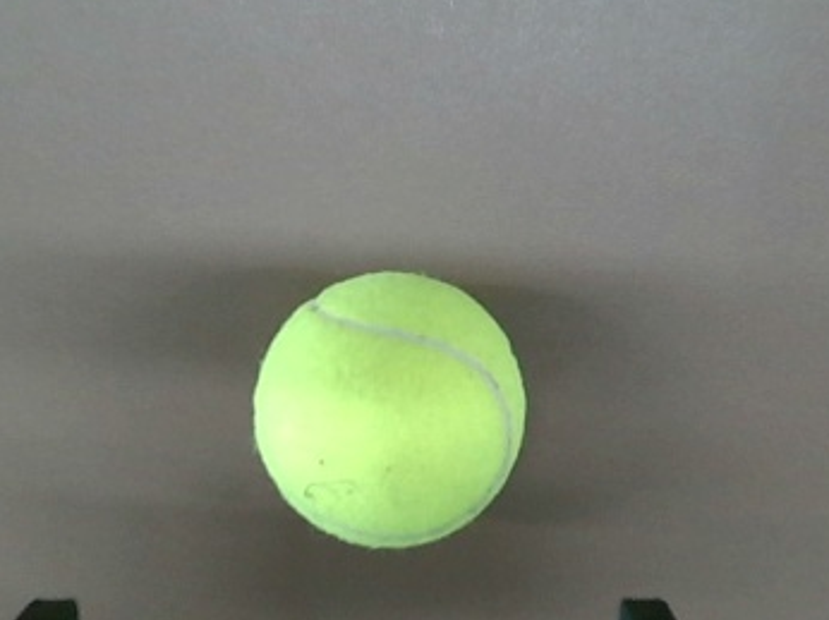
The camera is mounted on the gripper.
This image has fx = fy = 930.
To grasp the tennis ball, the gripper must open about 6 cm.
